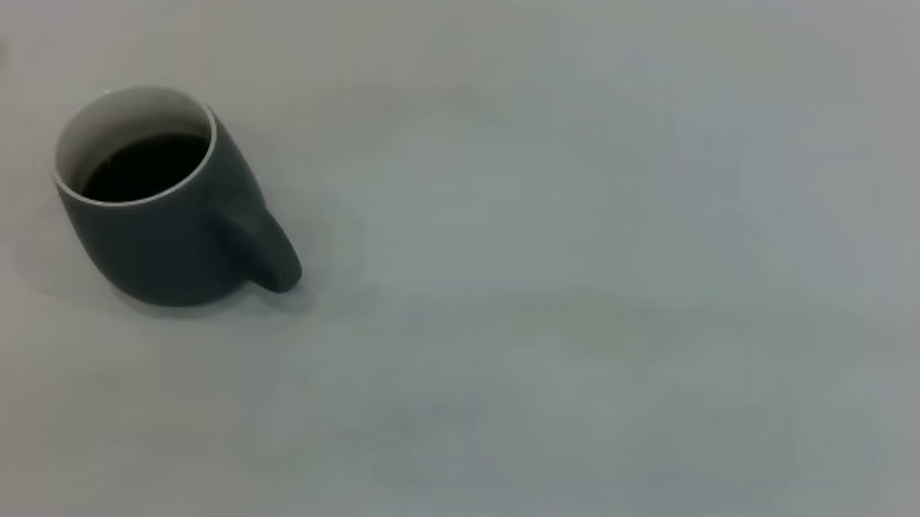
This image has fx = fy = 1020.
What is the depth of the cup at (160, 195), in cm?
51.7
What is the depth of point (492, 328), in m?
0.560
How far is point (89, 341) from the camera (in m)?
0.554
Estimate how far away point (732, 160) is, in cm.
62.1
